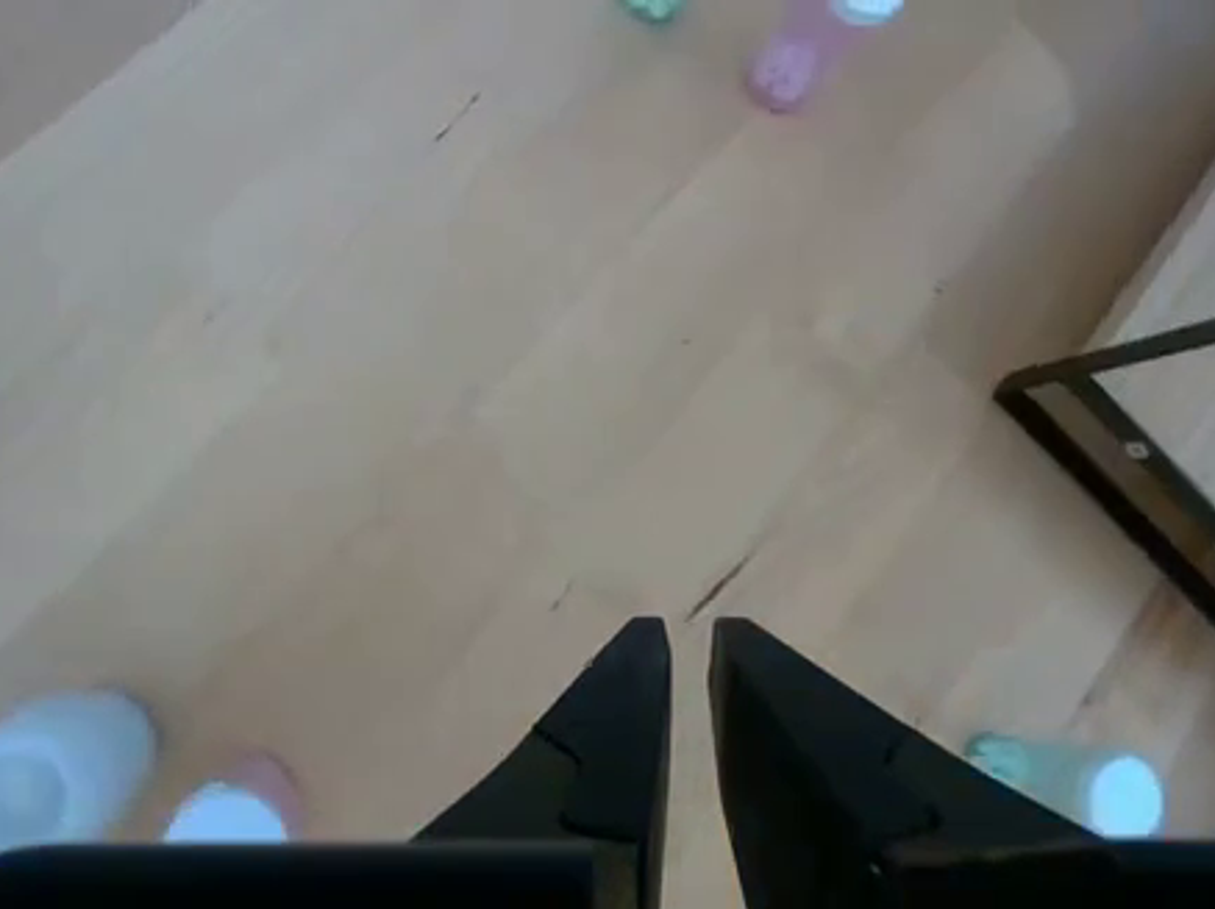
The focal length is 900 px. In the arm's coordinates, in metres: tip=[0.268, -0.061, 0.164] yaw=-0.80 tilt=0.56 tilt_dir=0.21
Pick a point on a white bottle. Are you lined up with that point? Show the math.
White bottle: pixel (45, 771)
Spot straight below the gripper: (452, 637)
Error right in the image ~ -0.096 m
Error up in the image ~ -0.027 m
Image right, in the arm's axes = (cos(yaw), sin(yaw)) = (cos(-0.80), sin(-0.80)) = (0.697, -0.717)
Image up, in the arm's axes = (-sin(yaw), cos(yaw)) = (0.717, 0.697)
Move = error right * image right + error up * image up = -0.096 * (0.697, -0.717) + (-0.027) * (0.717, 0.697) = (-0.086, 0.050) m
Target = tip + move = (0.268, -0.061) + (-0.086, 0.050) = (0.182, -0.011) m
Length of the move = sqrt((-0.086)**2 + 0.050**2) = 0.099 m
Lined up (within 0.02 m)? 0.099 >= 0.02, so no
